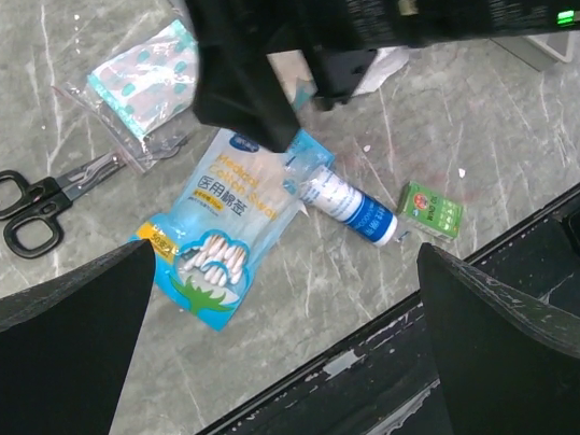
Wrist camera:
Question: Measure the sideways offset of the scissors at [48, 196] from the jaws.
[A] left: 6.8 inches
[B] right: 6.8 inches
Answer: [A] left: 6.8 inches

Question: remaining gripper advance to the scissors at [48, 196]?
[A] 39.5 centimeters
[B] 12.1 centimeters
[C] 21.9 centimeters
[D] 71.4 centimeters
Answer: [B] 12.1 centimeters

